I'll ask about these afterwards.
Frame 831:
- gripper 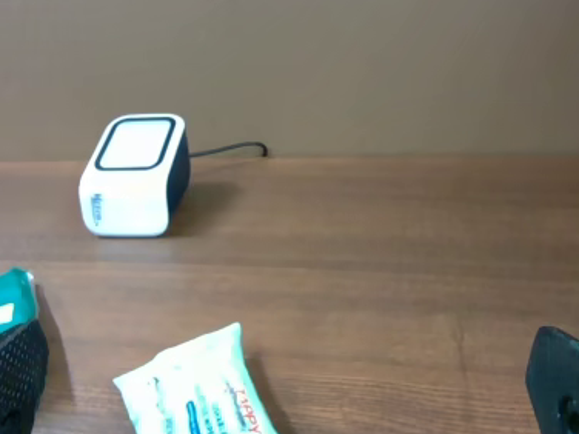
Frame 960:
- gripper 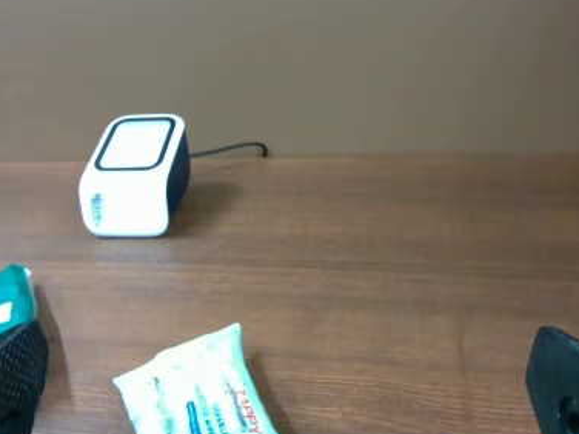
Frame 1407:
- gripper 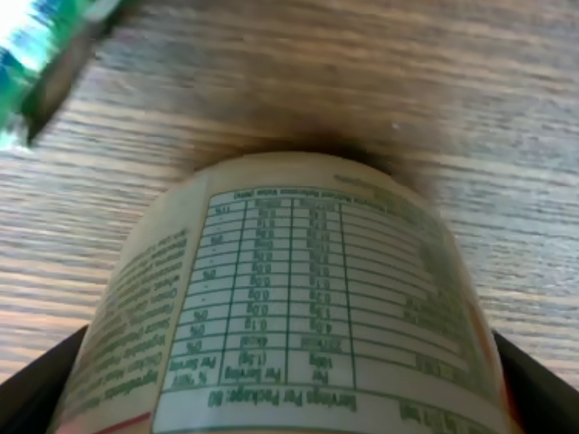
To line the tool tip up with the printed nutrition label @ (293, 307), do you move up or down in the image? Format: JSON {"answer": "up"}
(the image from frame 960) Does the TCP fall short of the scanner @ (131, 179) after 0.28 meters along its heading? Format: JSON {"answer": true}
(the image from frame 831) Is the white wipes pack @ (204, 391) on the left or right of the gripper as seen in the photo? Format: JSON {"answer": "left"}
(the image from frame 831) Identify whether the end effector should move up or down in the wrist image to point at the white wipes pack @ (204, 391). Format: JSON {"answer": "down"}
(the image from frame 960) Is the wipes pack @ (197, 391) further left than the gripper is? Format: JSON {"answer": true}
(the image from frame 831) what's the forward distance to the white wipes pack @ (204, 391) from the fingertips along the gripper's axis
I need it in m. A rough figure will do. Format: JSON {"answer_m": 0.13}
